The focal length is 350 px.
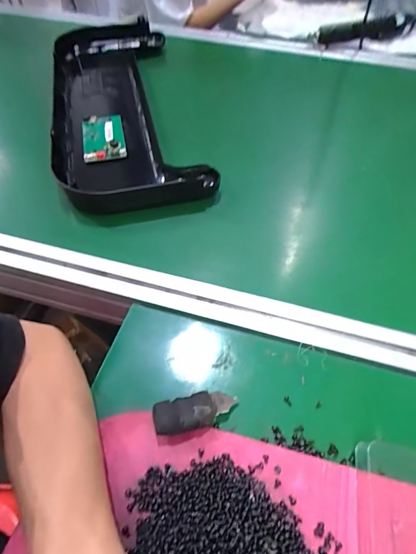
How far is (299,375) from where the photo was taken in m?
0.33

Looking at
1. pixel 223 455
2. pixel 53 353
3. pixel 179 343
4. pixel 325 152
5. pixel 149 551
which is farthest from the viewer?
pixel 325 152

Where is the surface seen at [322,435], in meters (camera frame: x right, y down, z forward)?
(0.098, 0.136, 0.303)

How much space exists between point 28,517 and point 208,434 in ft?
0.45

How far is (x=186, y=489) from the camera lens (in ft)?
0.88

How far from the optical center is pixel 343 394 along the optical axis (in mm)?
321

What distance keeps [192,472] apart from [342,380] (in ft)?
0.51

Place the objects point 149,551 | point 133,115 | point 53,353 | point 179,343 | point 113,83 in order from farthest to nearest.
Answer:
point 113,83 → point 133,115 → point 179,343 → point 53,353 → point 149,551

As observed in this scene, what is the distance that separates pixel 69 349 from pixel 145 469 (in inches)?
5.09

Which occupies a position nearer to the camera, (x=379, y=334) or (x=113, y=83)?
(x=379, y=334)

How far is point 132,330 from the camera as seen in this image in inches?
14.26

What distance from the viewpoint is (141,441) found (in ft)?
0.96

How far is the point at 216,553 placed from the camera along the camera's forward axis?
0.24 meters

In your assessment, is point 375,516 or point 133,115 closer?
point 375,516

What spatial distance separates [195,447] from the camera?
28.9 cm

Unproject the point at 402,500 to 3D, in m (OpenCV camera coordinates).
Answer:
(0.147, 0.169, 0.268)

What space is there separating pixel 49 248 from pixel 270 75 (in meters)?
0.64

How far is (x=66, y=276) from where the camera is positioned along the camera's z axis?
1.317 ft

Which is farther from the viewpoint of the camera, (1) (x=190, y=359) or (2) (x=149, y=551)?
(1) (x=190, y=359)

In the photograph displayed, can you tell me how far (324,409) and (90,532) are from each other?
0.20m

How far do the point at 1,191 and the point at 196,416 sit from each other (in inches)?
44.10

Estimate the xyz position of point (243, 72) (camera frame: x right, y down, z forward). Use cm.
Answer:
(7.7, -44.3, 76.5)

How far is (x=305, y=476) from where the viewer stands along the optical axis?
0.912ft
